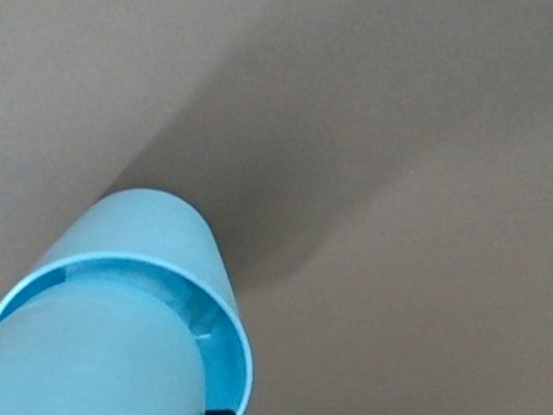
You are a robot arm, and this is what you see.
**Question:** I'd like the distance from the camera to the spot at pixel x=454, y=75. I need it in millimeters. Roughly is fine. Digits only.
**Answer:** 248

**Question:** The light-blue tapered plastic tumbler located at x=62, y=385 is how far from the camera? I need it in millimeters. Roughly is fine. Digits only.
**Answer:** 113

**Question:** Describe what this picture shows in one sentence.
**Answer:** A light-blue tapered cup-like object, with another light-blue rounded piece set into its open end, is at the lower left against a plain greyish-brown surface with a broad shadow.

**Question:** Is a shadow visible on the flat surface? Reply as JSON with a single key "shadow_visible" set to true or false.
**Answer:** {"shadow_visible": true}

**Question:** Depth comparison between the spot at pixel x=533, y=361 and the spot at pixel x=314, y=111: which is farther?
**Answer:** spot at pixel x=533, y=361

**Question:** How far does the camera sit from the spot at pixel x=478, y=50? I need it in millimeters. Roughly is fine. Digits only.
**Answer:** 245

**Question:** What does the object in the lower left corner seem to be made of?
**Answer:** Smooth plastic

